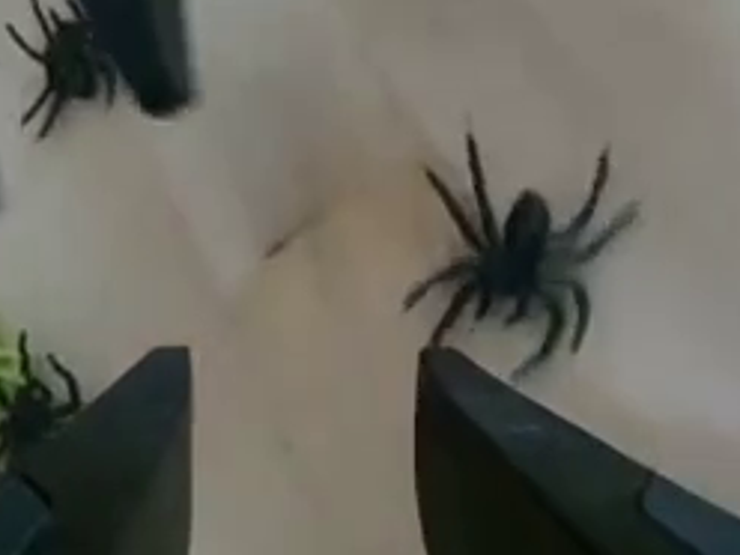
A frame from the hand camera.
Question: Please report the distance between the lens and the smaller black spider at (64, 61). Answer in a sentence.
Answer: It's about 0.185 m away.

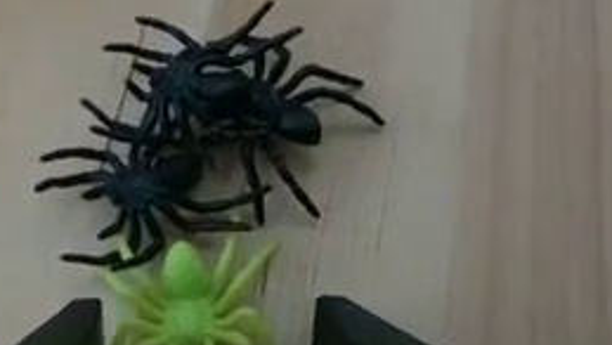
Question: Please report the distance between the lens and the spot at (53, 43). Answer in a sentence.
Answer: It's about 0.129 m away.

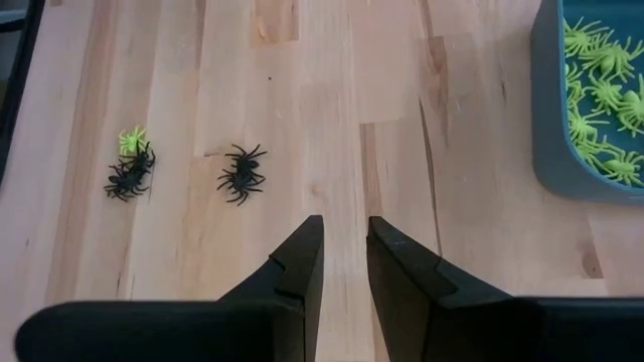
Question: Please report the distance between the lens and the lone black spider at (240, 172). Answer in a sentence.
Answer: It's about 0.242 m away.

